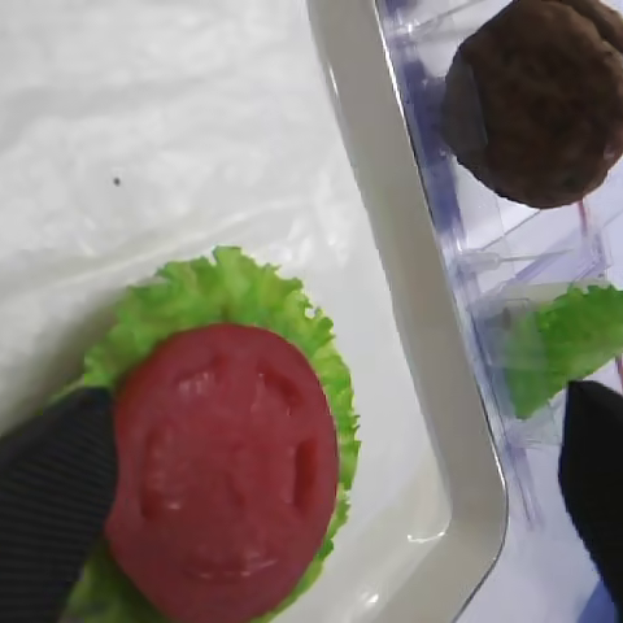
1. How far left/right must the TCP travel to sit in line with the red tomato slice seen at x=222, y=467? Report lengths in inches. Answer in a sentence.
Compared with the fingertips, the red tomato slice seen at x=222, y=467 sits off to the side by 1.3 inches to the left.
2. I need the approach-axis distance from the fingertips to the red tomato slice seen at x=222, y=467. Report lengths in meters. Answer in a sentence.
Looking down the gripper's axis, the fingertips are behind the red tomato slice seen at x=222, y=467 by 0.045 meters.
